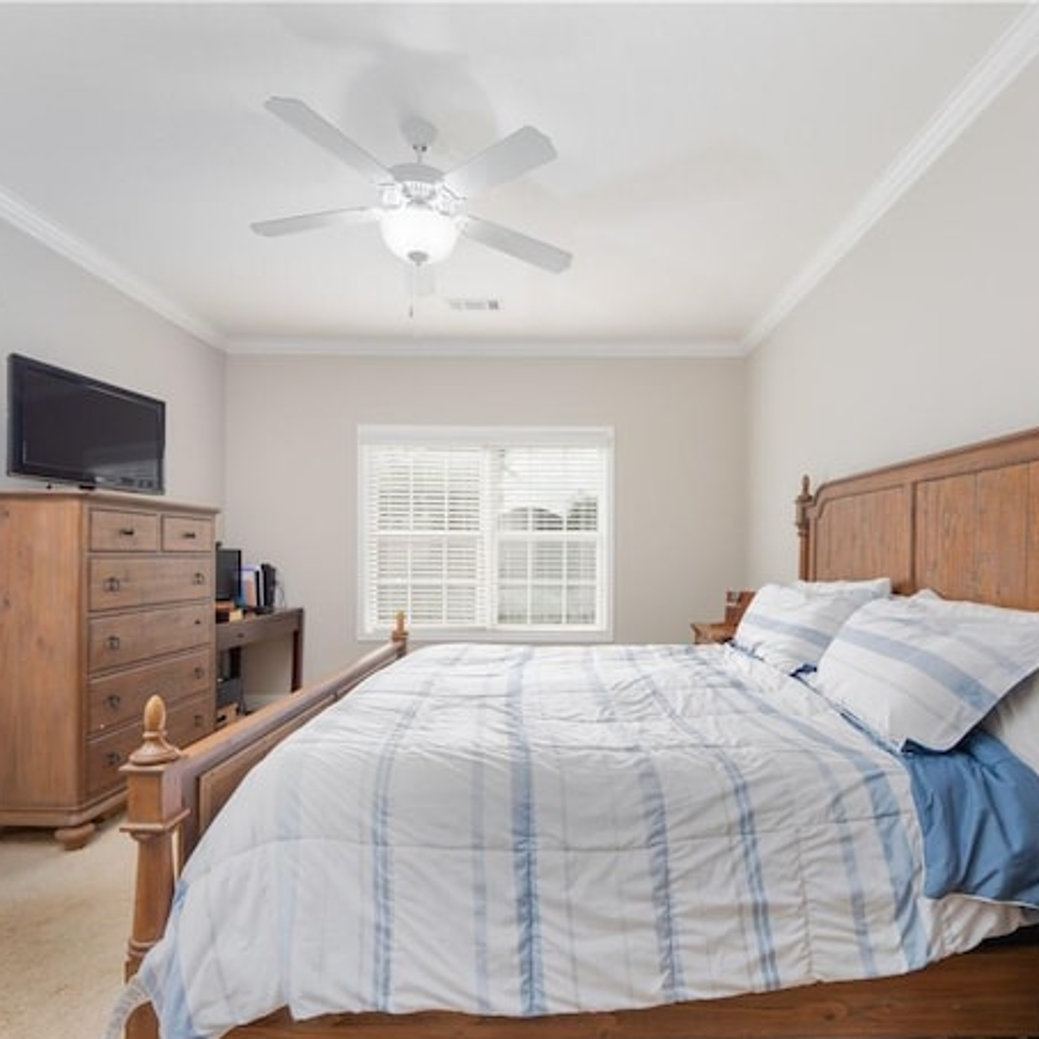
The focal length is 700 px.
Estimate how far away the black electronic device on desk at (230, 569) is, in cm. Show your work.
Endpoints: (229, 547), (228, 601)
True size ≈ 32.6 cm
Apparent size = √((229 - 228)² + (601 - 547)²) = 54 px
Depth = focal length × true size / apparent size = 700 × 32.6 / 54 = 422.6 cm
